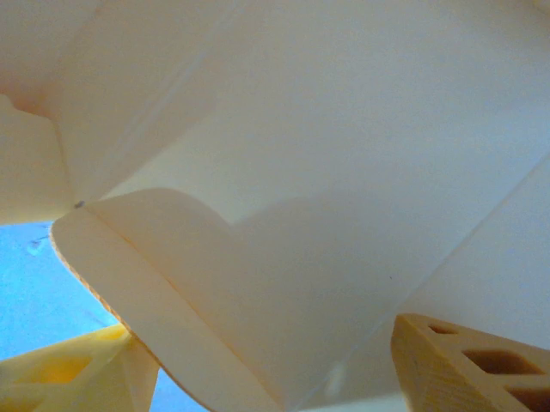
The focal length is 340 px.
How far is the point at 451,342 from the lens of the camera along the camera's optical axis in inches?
2.82

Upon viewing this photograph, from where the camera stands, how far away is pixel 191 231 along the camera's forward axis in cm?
10.9

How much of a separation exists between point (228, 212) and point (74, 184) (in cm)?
5.7

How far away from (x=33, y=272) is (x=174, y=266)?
0.198 ft

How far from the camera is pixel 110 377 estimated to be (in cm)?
6.7

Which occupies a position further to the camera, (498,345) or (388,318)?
(388,318)

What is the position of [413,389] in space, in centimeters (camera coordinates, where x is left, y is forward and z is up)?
(-3.4, 8.1, -4.4)

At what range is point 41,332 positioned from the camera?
0.126 meters

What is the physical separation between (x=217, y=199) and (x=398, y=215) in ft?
0.179

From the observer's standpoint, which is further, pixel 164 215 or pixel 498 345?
pixel 164 215

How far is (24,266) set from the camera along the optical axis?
127 millimetres

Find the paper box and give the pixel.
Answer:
[362,129]

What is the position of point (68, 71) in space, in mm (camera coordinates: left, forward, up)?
(71, 116, 47)

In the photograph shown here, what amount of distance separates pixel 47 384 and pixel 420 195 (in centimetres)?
9.6

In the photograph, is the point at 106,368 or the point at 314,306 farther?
the point at 314,306

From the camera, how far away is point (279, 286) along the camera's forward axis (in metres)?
0.104

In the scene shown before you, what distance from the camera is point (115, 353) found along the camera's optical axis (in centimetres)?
7.0

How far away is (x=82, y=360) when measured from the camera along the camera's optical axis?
7.1 centimetres
